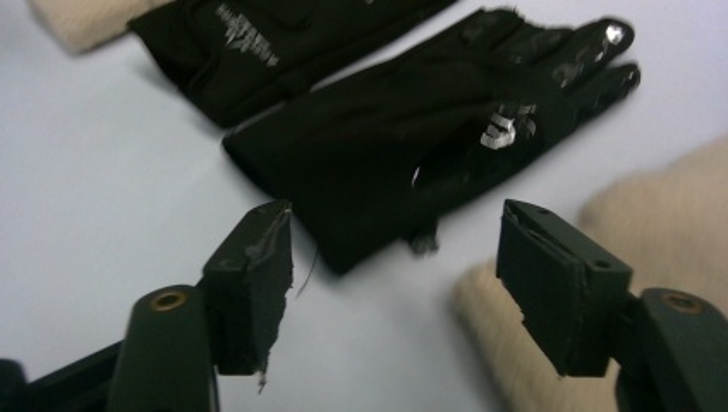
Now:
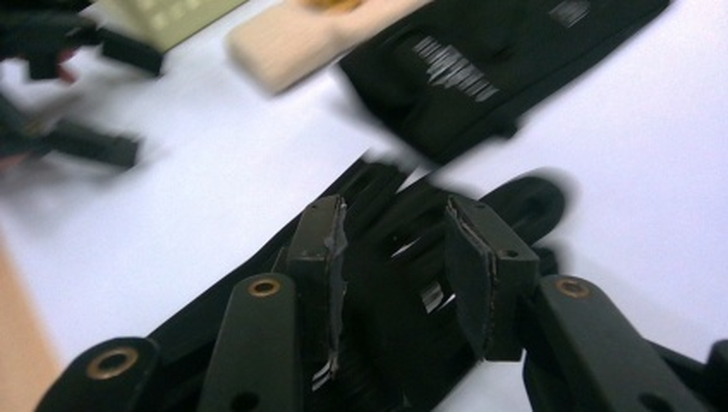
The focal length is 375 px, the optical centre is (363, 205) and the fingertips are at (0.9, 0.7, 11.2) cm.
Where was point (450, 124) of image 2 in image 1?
[236, 87]
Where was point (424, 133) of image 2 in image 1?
[210, 95]
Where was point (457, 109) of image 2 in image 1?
[247, 72]
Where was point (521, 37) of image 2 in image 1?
[320, 9]
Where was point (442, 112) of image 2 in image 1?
[231, 75]
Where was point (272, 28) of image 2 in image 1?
out of view
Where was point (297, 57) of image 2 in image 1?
[101, 13]
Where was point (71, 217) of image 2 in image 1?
out of view
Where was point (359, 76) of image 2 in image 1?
[154, 35]
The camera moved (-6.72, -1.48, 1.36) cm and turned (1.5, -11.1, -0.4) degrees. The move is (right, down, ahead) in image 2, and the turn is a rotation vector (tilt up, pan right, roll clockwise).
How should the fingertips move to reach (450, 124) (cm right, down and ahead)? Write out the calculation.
Match in image 1: (236, 87)
Lens distortion: small
With the camera's turn undone = (236, 87) rotated by (-1.5, 11.1, 0.4) degrees = (314, 102)
Disparity in x = 314 − 450 = -136 px
Pixels from centre = 314 − 363 = -49 px
Depth = (focal length × move right − pixels from centre × move ahead) ÷ disparity = (375 × (-6.72) − (-49) × 1.36) ÷ (-136) = (-2520 − (-66.64)) ÷ (-136) = -2453.36 ÷ (-136) = 18.0 cm
Right of the camera = (x − centre x) × depth ÷ focal length = (450 − 363) × 18.0 ÷ 375 = 4.2 cm
Down from the camera = (y − centre y) × depth ÷ focal length = (124 − 205) × 18.0 ÷ 375 = -3.9 cm
Offset = (right, down, depth) − fingertips = (4.2, -3.9, 18.0) − (0.9, 0.7, 11.2) = (3.3, -4.6, 6.8) cm
Between the fingers? no
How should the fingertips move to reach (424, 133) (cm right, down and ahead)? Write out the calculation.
Match in image 1: (210, 95)
Lens distortion: small
With the camera's turn undone = (210, 95) rotated by (-1.5, 11.1, 0.4) degrees = (291, 111)
Disparity in x = 291 − 424 = -133 px
Pixels from centre = 291 − 363 = -72 px
Depth = (focal length × move right − pixels from centre × move ahead) ÷ disparity = (375 × (-6.72) − (-72) × 1.36) ÷ (-133) = (-2520 − (-97.92)) ÷ (-133) = -2422.08 ÷ (-133) = 18.2 cm
Right of the camera = (x − centre x) × depth ÷ focal length = (424 − 363) × 18.2 ÷ 375 = 3.0 cm
Down from the camera = (y − centre y) × depth ÷ focal length = (133 − 205) × 18.2 ÷ 375 = -3.5 cm
Offset = (right, down, depth) − fingertips = (3.0, -3.5, 18.2) − (0.9, 0.7, 11.2) = (2.1, -4.2, 7.0) cm
Between the fingers? no
